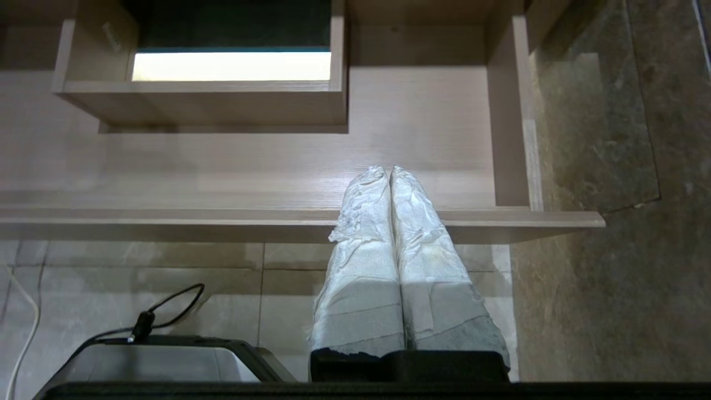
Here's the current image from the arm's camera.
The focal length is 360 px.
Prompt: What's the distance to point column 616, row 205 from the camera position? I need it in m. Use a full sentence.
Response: From the viewpoint of this photo, point column 616, row 205 is 0.490 m away.

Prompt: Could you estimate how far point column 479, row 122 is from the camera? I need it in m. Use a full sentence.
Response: From the viewpoint of this photo, point column 479, row 122 is 0.626 m away.

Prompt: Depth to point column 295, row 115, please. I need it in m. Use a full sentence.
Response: Along the camera's viewing axis, point column 295, row 115 is 0.597 m out.

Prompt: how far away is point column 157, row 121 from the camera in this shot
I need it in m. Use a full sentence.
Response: From the viewpoint of this photo, point column 157, row 121 is 0.626 m away.

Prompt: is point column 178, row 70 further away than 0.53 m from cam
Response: yes

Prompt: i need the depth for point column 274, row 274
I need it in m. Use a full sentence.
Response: The z-distance from the camera to point column 274, row 274 is 0.844 m.

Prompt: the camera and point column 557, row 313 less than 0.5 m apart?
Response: no

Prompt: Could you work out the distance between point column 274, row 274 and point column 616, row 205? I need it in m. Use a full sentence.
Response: The distance of point column 274, row 274 from point column 616, row 205 is about 0.673 m.

